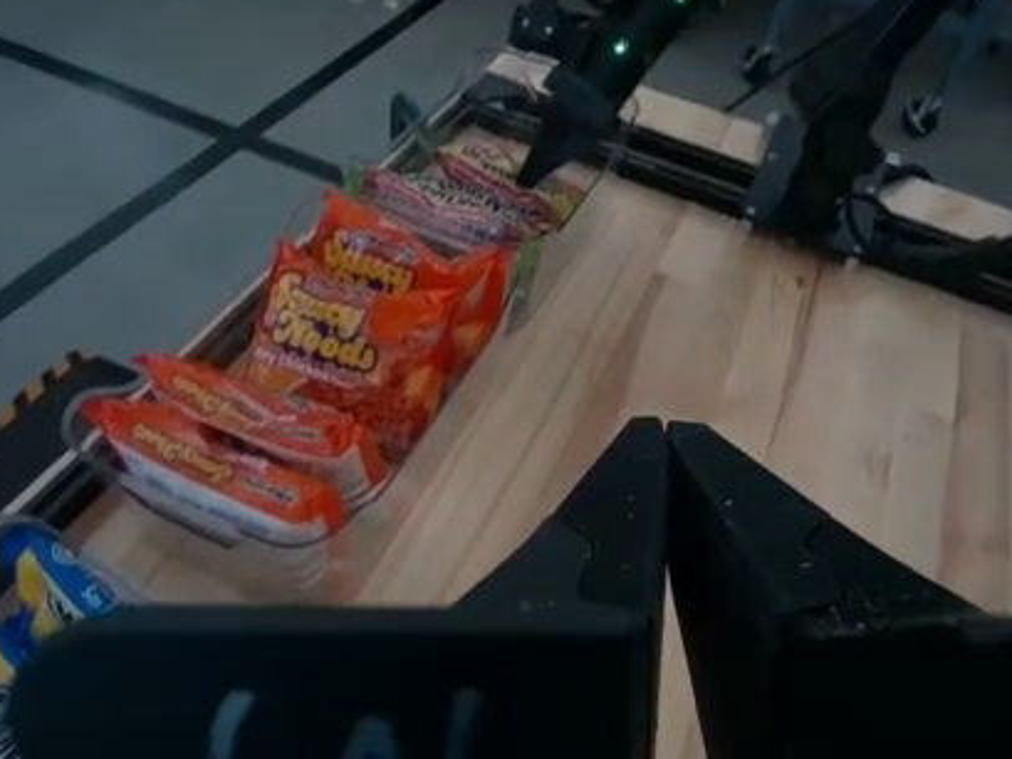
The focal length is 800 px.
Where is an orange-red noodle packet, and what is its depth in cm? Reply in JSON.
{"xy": [295, 428], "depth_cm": 42.8}
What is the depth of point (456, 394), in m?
0.601
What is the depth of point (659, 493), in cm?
8.0
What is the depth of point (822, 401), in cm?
65.3
